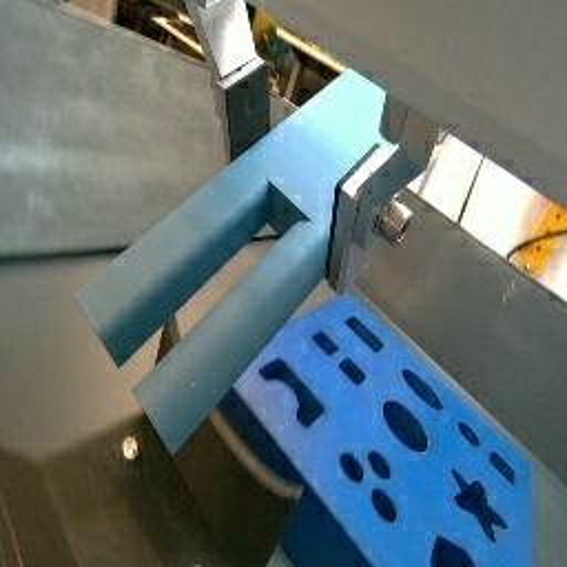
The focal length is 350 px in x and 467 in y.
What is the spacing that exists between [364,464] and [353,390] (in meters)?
0.061

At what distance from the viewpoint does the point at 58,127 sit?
35.0cm

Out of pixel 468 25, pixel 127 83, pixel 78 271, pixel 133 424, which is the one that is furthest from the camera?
pixel 127 83

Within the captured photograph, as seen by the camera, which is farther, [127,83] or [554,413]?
[554,413]

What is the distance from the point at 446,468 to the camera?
28.0cm

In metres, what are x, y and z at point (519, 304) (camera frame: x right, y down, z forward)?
(0.337, 0.022, 0.476)

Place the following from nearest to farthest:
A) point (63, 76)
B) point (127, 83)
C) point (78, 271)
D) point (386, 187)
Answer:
point (386, 187), point (78, 271), point (63, 76), point (127, 83)

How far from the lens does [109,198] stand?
379 millimetres

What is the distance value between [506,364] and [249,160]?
457 mm

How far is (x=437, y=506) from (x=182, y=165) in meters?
0.403

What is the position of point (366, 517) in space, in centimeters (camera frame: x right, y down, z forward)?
(5.6, 11.0, 21.4)

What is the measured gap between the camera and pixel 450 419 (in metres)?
0.333

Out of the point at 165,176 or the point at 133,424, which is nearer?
the point at 133,424

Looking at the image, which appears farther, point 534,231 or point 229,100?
point 534,231

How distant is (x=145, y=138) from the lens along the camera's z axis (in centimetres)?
42.5

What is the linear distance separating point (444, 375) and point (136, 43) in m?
0.548

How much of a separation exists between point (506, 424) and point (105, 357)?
0.507 metres

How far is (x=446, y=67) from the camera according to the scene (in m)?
0.094

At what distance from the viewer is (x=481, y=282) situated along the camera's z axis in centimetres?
50.1

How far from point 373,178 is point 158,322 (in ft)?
0.381

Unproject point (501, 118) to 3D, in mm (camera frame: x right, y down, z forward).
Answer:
(59, -32, 89)

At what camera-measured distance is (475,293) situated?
19.87 inches

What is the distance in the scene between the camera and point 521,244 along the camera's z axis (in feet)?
1.688
